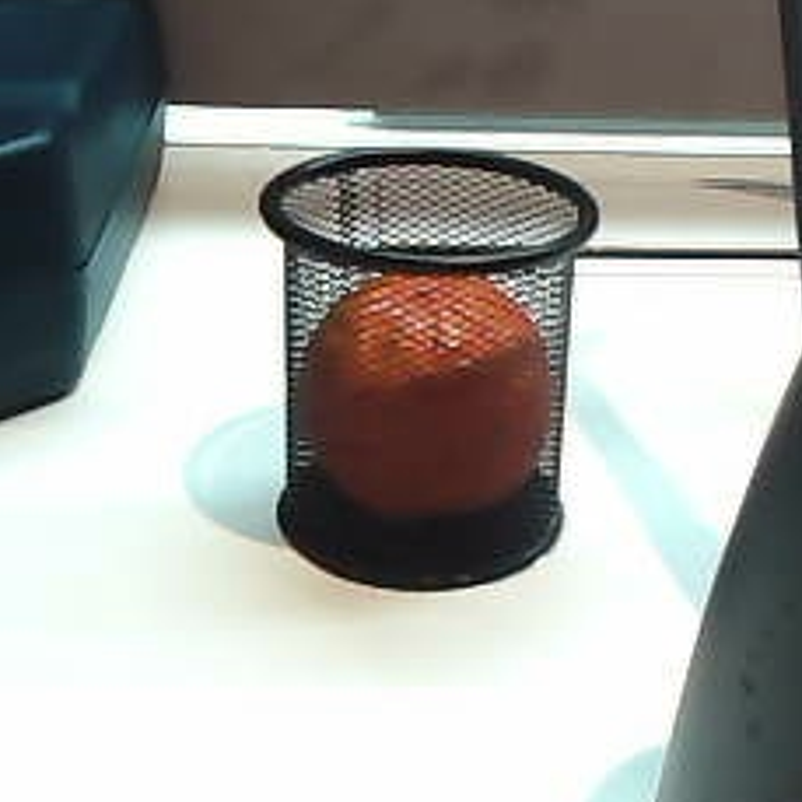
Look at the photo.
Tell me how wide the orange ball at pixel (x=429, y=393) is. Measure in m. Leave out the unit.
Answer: 0.067
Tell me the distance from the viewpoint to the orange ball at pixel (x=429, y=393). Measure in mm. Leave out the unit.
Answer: 413
